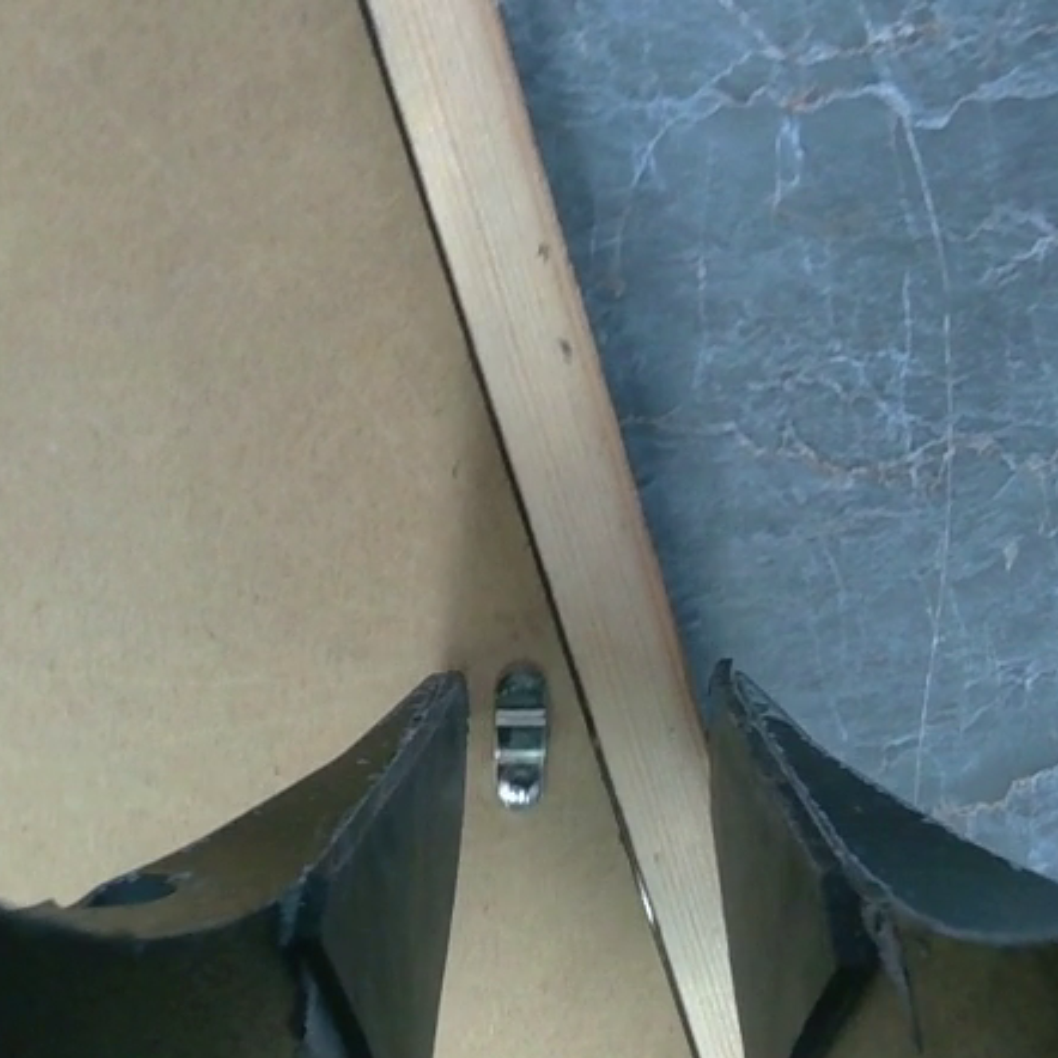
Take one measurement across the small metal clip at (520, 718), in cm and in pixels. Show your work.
Real span ≈ 2.3 cm
Endpoints: (520, 664), (520, 807)
Span in pixels = 807 − 664 = 143 px
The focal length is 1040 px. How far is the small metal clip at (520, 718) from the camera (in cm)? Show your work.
Depth = focal length × real span / span in pixels = 1040 × 2.3 / 143 = 16.7 cm
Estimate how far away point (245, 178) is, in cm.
14.1
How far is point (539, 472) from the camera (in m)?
0.148
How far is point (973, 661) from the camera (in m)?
0.173
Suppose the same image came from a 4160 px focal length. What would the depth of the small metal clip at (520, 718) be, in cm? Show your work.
Depth = focal length × real span / span in pixels = 4160 × 2.3 / 143 = 66.9 cm
